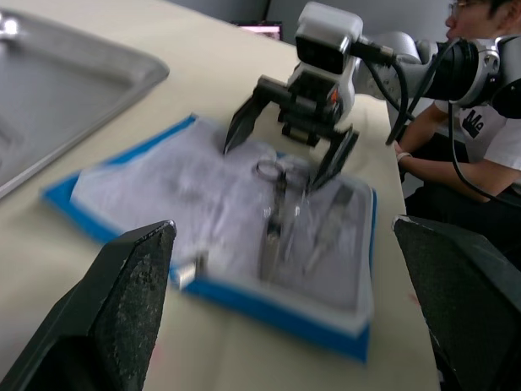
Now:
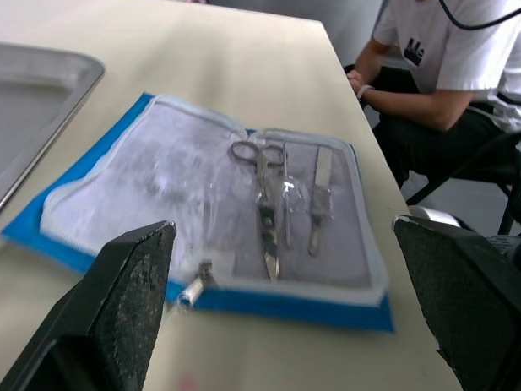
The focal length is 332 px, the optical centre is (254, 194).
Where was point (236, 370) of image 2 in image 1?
[204, 351]
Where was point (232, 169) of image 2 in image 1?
[253, 183]
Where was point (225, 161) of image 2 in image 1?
[248, 175]
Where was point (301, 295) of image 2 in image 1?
[284, 304]
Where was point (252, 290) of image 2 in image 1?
[239, 288]
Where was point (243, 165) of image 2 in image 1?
[264, 182]
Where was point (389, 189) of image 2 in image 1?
hidden
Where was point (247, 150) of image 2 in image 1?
[273, 170]
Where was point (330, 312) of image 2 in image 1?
[306, 326]
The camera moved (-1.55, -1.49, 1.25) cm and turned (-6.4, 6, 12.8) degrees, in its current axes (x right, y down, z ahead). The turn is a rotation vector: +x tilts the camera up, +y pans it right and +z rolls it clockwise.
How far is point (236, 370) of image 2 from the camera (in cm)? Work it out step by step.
Match in image 1: (204, 351)
Lens distortion: small
Corrected for the turn = (204, 351) rotated by (6.4, -6, -12.8) degrees = (202, 321)
Shift in y = 321 - 370 = -49 px
Pixels from centre = 321 - 194 = 127 px
Depth = (focal length * move down - pixels from centre * move ahead) / shift = (332 * (-1.49) - 127 * 1.25) / (-49) = (-494.68 - 158.75) / (-49) = -653.43 / (-49) = 13.3 cm
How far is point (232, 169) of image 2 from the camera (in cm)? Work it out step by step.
Match in image 1: (253, 183)
Lens distortion: small
Corrected for the turn = (253, 183) rotated by (6.4, -6, -12.8) degrees = (212, 150)
Shift in x = 212 - 232 = -20 px
Pixels from centre = 212 - 254 = -42 px
Depth = (focal length * move right - pixels from centre * move ahead) / shift = (332 * (-1.55) - (-42) * 1.25) / (-20) = (-514.6 - (-52.5)) / (-20) = -462.1 / (-20) = 23.1 cm
